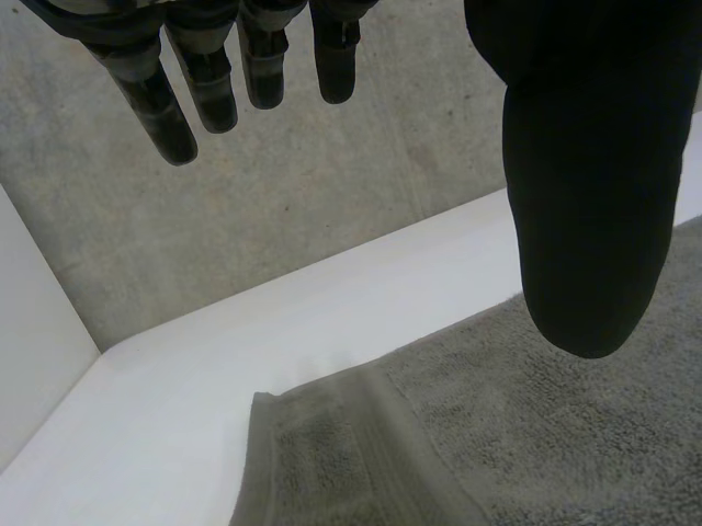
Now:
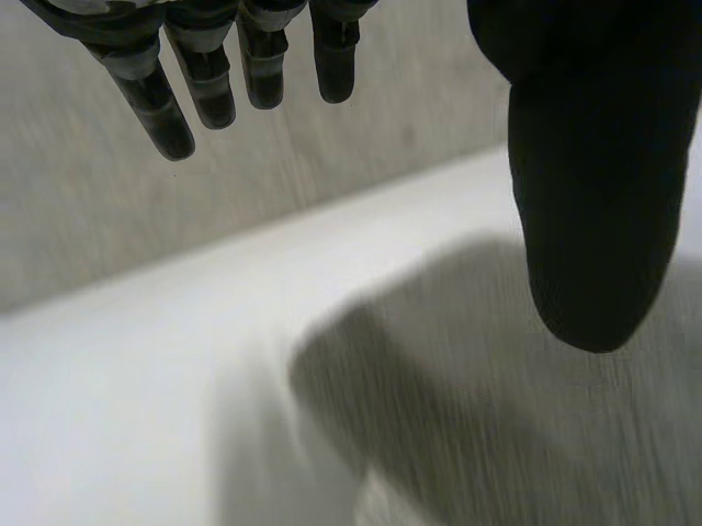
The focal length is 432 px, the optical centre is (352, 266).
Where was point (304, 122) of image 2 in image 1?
[419, 132]
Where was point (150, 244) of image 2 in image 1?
[280, 256]
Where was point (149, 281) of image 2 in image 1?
[285, 288]
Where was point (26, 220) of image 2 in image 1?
[178, 237]
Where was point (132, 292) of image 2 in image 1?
[271, 298]
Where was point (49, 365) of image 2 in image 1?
[219, 362]
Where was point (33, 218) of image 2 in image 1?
[183, 235]
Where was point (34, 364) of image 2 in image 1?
[204, 361]
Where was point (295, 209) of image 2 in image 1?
[411, 218]
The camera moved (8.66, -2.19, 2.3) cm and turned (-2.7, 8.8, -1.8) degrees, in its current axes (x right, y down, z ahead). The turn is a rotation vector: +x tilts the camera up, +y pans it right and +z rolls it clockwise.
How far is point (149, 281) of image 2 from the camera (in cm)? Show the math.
Match in image 1: (285, 288)
Lens distortion: small
Corrected for the turn = (285, 288) rotated by (2.7, -8.8, 1.8) degrees = (215, 265)
Shift in x = 215 - 149 = 66 px
Pixels from centre = 215 - 352 = -137 px
Depth = (focal length * move right - pixels from centre * move ahead) / shift = (432 * 8.66 - (-137) * 2.3) / 66 = (3741.12 - (-315.1)) / 66 = 4056.22 / 66 = 61.5 cm
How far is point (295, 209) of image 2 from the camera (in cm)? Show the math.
Match in image 1: (411, 218)
Lens distortion: small
Corrected for the turn = (411, 218) rotated by (2.7, -8.8, 1.8) degrees = (346, 199)
Shift in x = 346 - 295 = 51 px
Pixels from centre = 346 - 352 = -6 px
Depth = (focal length * move right - pixels from centre * move ahead) / shift = (432 * 8.66 - (-6) * 2.3) / 51 = (3741.12 - (-13.8)) / 51 = 3754.92 / 51 = 73.6 cm
